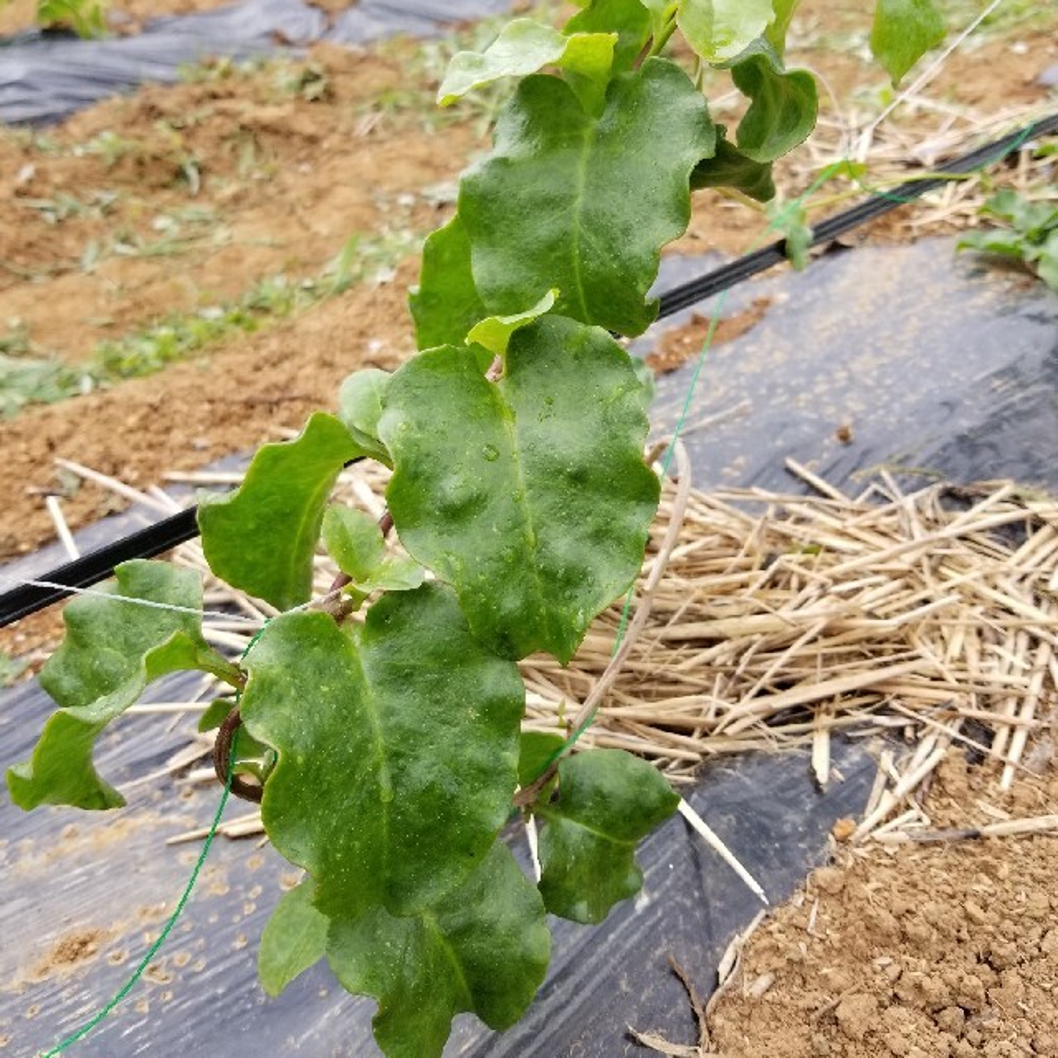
By my estimate, the brown vine stem located at (633,625) is 58.6 centimetres from the camera.
Of point (152,460) and the large green leaf located at (524,481), the lower depth value goes to the large green leaf located at (524,481).
The large green leaf located at (524,481) lies at a distance from the brown vine stem located at (633,625) of about 14.5 centimetres.
The straight-line distance between point (152,460) and point (802,104) is 41.9 centimetres.
Looking through the camera, point (802,104) is about 48.6 centimetres away.
From where the picture was taken, point (632,314) is about 48.1 centimetres away.
